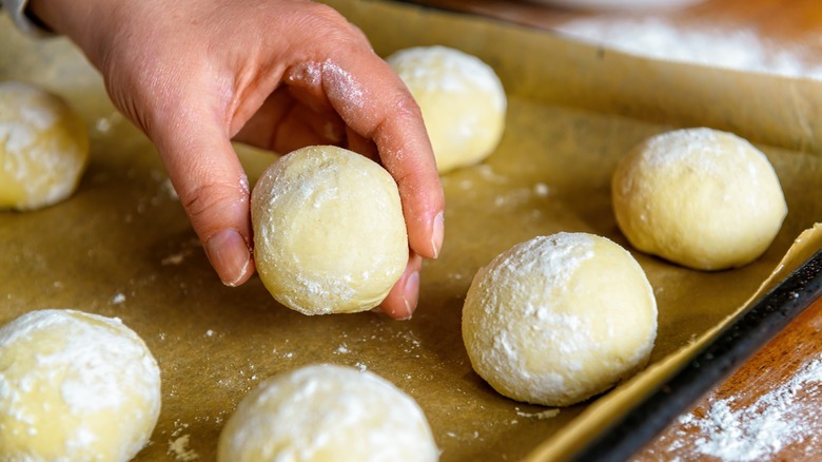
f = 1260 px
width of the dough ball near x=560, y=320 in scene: 5.8 cm.
